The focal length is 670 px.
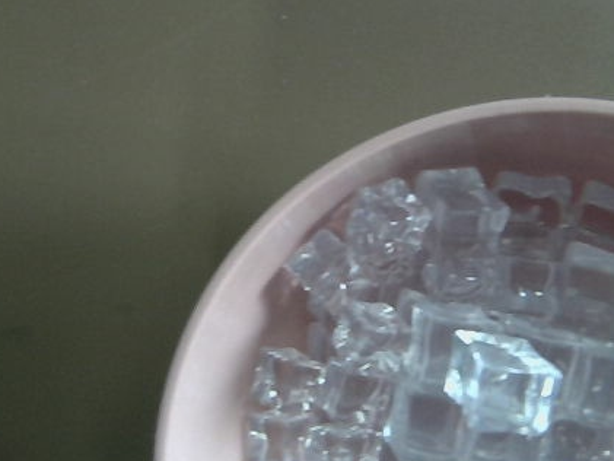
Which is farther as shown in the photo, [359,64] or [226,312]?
[359,64]

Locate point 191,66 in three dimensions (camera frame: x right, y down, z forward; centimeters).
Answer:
(-4.6, -6.6, 26.9)

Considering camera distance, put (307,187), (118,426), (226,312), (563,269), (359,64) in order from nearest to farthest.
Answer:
(307,187) < (226,312) < (563,269) < (359,64) < (118,426)

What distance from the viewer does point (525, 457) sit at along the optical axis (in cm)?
20.9

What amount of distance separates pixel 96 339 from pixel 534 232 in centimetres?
17.8

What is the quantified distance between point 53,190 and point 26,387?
84 mm

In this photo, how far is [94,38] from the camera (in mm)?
272

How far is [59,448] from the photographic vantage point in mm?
286

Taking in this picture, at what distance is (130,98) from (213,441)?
14.1 centimetres

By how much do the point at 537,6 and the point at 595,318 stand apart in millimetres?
121

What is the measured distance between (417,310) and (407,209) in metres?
0.032

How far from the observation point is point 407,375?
0.706 ft

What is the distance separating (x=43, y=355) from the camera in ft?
0.930

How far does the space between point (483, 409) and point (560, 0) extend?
6.24 inches

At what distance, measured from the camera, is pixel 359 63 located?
0.262 metres

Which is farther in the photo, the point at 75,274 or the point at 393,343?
the point at 75,274

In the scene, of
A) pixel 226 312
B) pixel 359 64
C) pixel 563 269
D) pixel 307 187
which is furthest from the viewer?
pixel 359 64

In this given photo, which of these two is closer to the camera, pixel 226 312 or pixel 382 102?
pixel 226 312

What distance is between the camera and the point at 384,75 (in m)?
0.262

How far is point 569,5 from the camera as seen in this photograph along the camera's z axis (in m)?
0.253

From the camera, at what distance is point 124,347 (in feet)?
0.918

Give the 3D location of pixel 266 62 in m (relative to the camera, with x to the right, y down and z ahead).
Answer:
(-0.016, -0.067, 0.266)

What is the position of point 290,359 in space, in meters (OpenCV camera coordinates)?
(-0.005, 0.043, 0.226)
